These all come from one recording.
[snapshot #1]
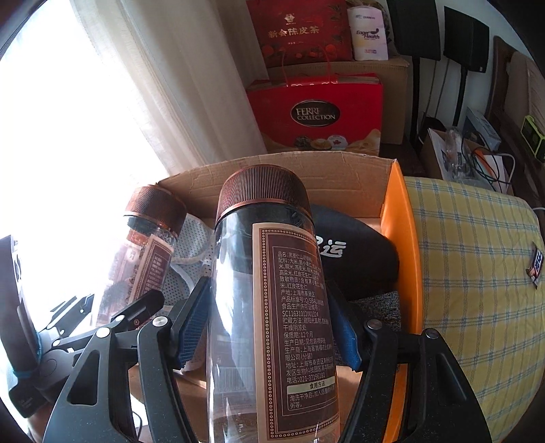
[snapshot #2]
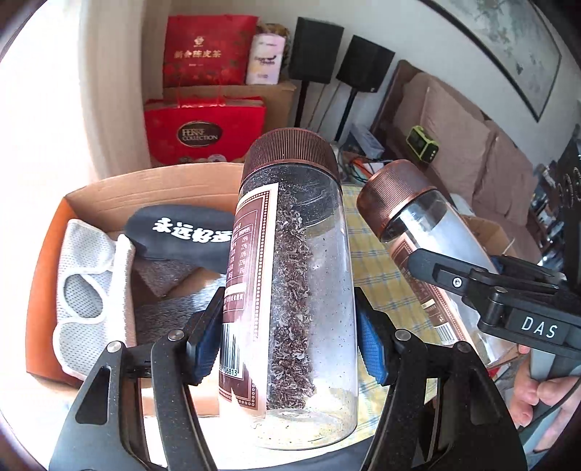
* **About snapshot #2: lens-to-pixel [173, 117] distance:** 43.4cm
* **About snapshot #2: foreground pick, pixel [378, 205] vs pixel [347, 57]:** Pixel [378, 205]
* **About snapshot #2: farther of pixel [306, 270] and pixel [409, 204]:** Pixel [409, 204]
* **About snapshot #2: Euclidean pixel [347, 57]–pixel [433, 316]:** 91.4cm
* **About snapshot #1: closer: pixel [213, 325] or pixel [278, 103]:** Pixel [213, 325]
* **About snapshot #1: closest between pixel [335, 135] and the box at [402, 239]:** The box at [402, 239]
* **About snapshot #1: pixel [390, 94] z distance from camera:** 39.5cm
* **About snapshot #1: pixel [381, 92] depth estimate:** 32.8cm
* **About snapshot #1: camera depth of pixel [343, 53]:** 34.6cm
